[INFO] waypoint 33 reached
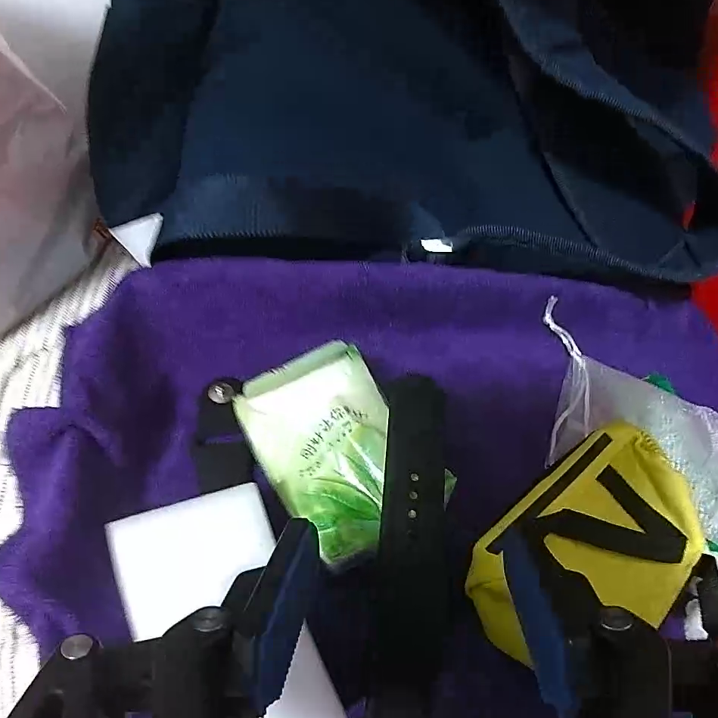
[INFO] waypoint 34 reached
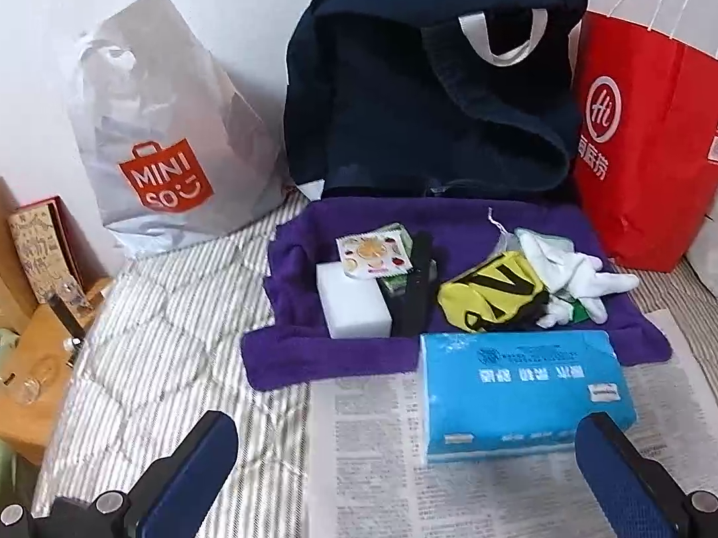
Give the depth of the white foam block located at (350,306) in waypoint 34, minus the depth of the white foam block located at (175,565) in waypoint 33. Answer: 231 mm
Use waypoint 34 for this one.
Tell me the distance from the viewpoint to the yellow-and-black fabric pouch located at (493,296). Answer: 379 mm
